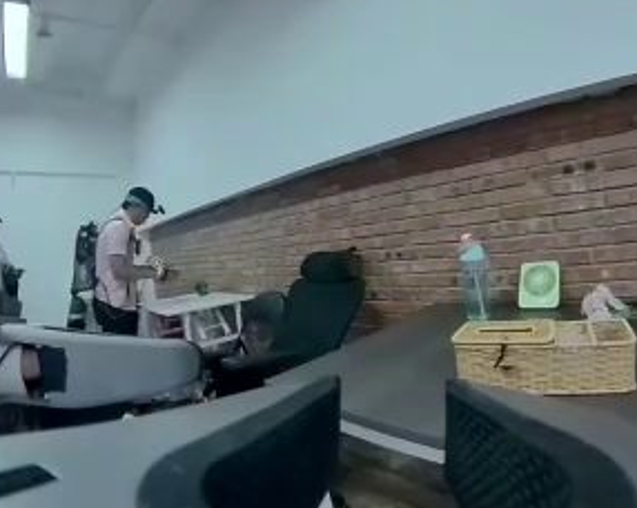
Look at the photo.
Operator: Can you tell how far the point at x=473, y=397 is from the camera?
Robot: 86 millimeters.
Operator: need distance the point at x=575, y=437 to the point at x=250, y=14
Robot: 2609 millimeters.
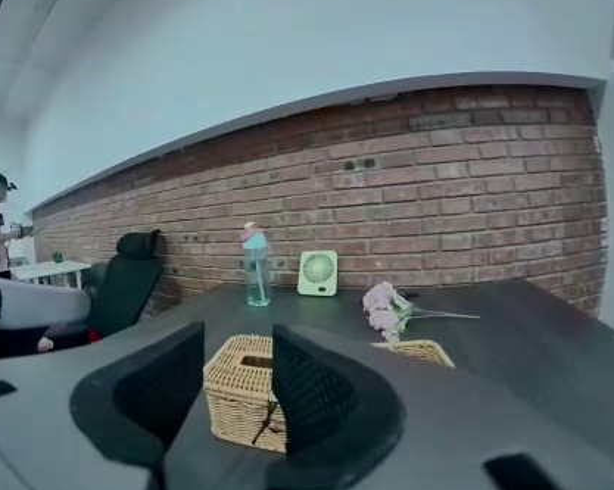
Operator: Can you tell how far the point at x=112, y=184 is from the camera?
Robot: 1120 millimeters.
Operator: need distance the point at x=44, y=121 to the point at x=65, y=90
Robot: 781 millimeters.
